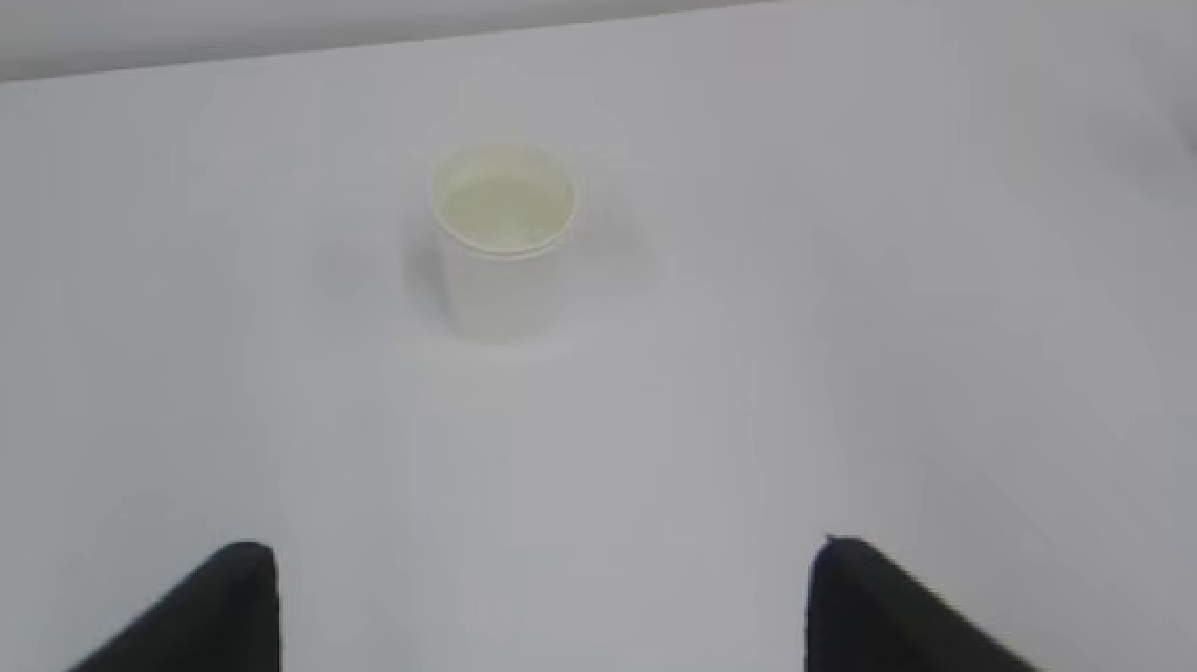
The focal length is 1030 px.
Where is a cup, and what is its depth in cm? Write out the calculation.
Position in the image: (505, 200)
Opposite edges: (504, 145), (504, 341)
Span in the image = 341 − 145 = 196 px
Physical span ≈ 9.8 cm
Distance = focal length × physical span / span in the image = 1030 × 9.8 / 196 = 51.5 cm
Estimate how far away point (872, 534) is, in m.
0.46
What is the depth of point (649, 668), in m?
0.42
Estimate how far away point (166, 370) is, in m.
0.51
